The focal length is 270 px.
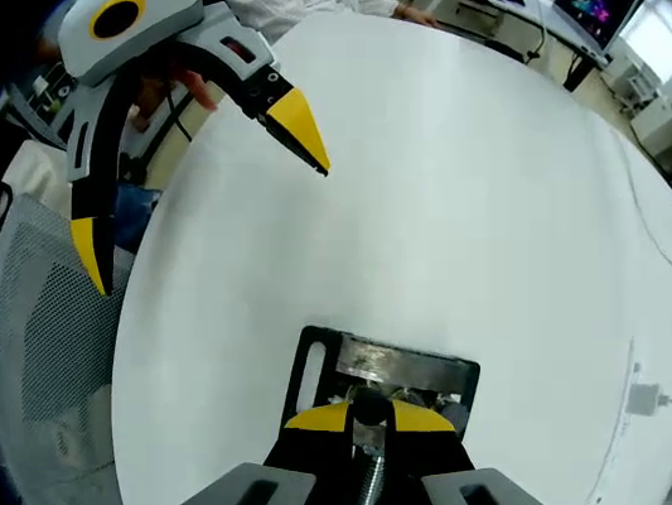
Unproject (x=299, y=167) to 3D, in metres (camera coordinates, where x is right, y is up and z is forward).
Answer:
(-0.033, 0.076, 0.229)

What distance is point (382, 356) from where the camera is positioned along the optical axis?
0.140m

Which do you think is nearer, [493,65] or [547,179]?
[547,179]

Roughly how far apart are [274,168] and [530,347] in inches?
10.91

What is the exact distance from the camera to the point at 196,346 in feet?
0.605

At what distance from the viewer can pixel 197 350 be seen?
0.183 metres

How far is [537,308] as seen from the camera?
0.185m

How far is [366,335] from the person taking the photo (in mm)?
185

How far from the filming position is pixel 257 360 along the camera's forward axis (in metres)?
0.181

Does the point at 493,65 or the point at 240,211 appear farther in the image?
the point at 493,65

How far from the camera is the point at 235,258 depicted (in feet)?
0.673

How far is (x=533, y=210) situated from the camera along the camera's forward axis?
0.702 feet

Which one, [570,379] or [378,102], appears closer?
[570,379]

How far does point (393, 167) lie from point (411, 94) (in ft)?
0.380

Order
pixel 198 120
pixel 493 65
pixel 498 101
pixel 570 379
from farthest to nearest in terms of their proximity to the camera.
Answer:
pixel 198 120 → pixel 493 65 → pixel 498 101 → pixel 570 379

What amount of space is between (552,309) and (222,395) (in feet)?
0.973

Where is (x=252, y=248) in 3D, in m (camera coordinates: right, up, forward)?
(-0.067, 0.004, 0.207)

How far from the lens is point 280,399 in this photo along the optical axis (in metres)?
0.171

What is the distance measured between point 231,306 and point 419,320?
144mm

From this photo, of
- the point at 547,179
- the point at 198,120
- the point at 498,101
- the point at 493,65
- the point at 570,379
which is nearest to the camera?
the point at 570,379

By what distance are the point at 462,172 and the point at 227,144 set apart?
9.13 inches

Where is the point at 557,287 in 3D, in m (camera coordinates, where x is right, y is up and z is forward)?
(0.211, -0.029, 0.190)

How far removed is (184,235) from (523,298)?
0.305 m
